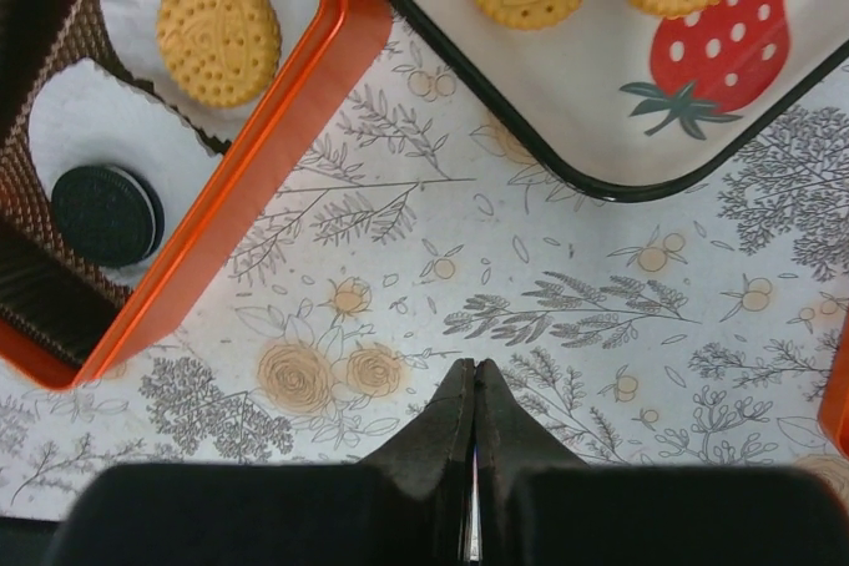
Question: need width of the black cookie
Reply in plain English.
Answer: To fit around the black cookie, the fingers should spread 2.0 in.

Question: whats closer to the camera the black cookie or the tray located at x=611, y=77
Reply in plain English.
Answer: Depth-wise, of the black cookie and the tray located at x=611, y=77, the nearer is the tray.

